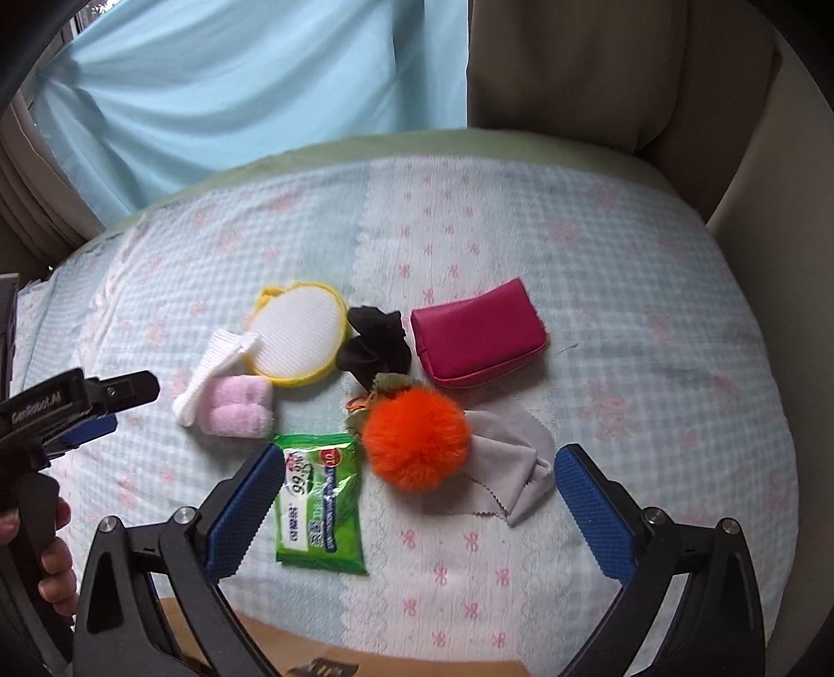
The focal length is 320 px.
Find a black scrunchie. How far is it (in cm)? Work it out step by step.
Pixel: (372, 344)
Opposite edges: (368, 392), (383, 312)
Span in the image = √((383 - 368)² + (392 - 312)²) = 81 px
Real span ≈ 6.3 cm
Distance = focal length × real span / span in the image = 320 × 6.3 / 81 = 24.9 cm
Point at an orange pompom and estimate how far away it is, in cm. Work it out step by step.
Pixel: (414, 440)
Opposite edges: (369, 412), (462, 466)
Span in the image = √((462 - 369)² + (466 - 412)²) = 108 px
Real span ≈ 7.1 cm
Distance = focal length × real span / span in the image = 320 × 7.1 / 108 = 21.0 cm
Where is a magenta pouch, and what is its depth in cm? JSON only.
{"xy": [476, 334], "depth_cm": 23.3}
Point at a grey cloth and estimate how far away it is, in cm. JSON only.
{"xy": [513, 466], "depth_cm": 21.5}
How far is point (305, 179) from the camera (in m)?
0.385
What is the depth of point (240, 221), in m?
0.368
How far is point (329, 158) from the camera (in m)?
0.412
